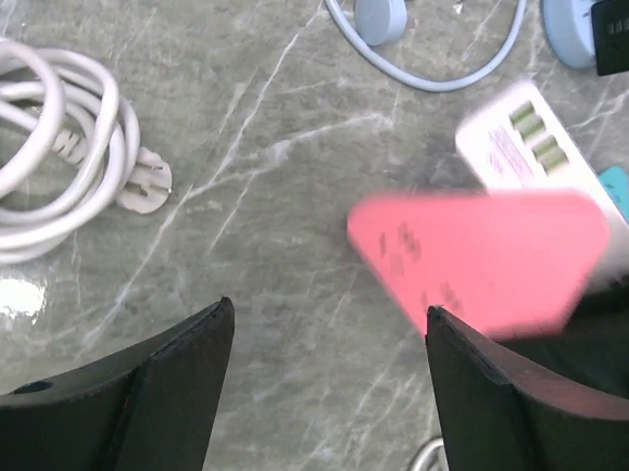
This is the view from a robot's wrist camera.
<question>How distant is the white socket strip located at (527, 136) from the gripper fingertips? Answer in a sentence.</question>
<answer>Distance from the claw tips to the white socket strip located at (527, 136) is estimated at 151 millimetres.</answer>
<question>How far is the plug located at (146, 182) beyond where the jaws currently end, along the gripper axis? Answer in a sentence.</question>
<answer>Along the tool axis, the plug located at (146, 182) sits beyond the tool tip by 93 millimetres.</answer>
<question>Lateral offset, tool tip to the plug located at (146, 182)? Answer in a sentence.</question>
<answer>The lateral move that lines the hand up with the plug located at (146, 182) is 101 millimetres to the left.</answer>
